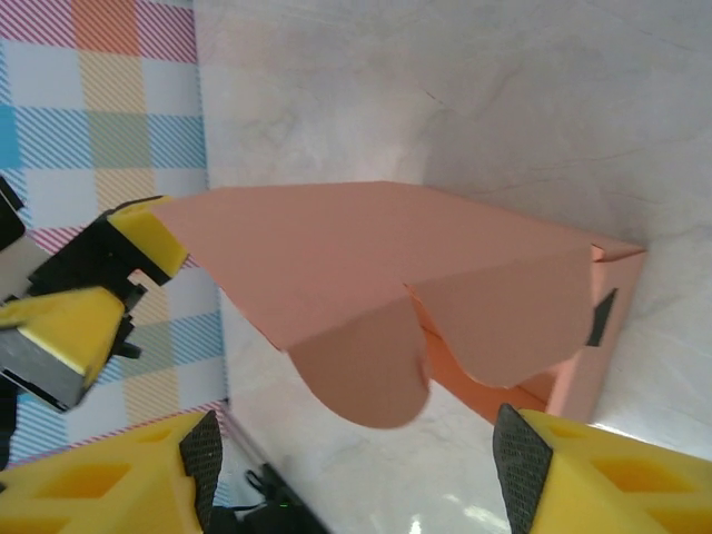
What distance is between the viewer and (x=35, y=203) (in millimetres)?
635

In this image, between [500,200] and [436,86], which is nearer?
[500,200]

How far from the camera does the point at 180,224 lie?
7.17 inches

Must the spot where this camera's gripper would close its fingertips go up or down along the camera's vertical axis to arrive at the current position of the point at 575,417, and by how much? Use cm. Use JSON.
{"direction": "down", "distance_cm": 3.8}

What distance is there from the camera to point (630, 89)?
0.635 feet

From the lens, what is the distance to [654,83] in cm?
18.6

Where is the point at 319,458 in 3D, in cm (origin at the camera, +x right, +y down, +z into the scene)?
(-3.6, 22.0, 50.4)

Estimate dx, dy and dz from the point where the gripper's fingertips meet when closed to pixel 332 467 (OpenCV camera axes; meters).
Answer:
(-0.022, 0.186, 0.389)

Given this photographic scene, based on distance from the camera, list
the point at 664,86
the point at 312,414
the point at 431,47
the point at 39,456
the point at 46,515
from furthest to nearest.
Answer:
the point at 39,456
the point at 312,414
the point at 431,47
the point at 664,86
the point at 46,515

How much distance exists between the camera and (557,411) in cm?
19.6

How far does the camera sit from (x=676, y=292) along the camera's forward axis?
0.19 m

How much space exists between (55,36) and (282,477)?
0.71 metres

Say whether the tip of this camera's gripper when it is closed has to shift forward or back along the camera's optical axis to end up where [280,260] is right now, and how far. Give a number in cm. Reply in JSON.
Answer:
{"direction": "forward", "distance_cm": 5.1}

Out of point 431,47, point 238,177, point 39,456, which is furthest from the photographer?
point 39,456

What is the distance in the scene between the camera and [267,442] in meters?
0.65

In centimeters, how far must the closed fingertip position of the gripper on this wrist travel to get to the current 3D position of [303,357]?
2.1

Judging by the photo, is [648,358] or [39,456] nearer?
[648,358]

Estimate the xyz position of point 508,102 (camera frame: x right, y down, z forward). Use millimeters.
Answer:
(89, -93, 244)

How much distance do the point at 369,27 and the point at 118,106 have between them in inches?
20.48

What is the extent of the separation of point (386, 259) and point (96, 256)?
24.0cm

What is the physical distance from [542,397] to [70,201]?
69.9 cm

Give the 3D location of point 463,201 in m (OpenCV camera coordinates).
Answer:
(0.067, -0.040, 0.259)

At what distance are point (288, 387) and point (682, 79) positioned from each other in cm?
48.8

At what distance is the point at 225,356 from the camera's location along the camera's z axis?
30.11 inches

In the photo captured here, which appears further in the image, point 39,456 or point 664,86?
point 39,456

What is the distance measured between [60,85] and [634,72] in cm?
73.3

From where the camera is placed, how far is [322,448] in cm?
49.8
